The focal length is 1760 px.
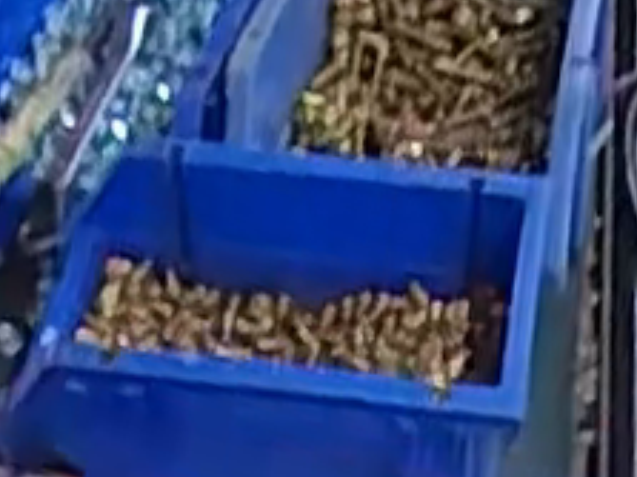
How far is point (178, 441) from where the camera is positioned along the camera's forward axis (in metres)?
0.53

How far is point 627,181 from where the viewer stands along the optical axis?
0.73m

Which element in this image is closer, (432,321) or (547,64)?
(432,321)

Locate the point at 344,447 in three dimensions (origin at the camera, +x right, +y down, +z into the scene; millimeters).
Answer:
(7, 61, 514)

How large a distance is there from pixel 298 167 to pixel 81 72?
0.476ft

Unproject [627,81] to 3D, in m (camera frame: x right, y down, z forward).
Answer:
(0.134, -0.069, 0.761)

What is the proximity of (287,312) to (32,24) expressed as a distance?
0.18 metres

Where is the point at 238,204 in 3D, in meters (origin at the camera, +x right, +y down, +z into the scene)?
(-0.026, -0.011, 0.581)

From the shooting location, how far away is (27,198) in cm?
62.6

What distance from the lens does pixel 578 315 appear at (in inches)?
24.27

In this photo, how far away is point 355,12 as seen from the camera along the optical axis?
709 millimetres

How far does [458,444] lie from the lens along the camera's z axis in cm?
50.1

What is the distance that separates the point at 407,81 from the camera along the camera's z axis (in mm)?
699

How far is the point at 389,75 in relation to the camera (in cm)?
70.2

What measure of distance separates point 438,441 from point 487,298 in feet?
0.28

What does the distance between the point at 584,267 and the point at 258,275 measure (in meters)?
0.13

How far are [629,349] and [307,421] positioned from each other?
0.19 metres

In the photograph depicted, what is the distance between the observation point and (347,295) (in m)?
0.59

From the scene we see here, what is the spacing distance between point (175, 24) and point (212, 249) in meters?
0.14

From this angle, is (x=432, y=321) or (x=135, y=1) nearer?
(x=432, y=321)

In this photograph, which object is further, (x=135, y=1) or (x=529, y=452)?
(x=135, y=1)
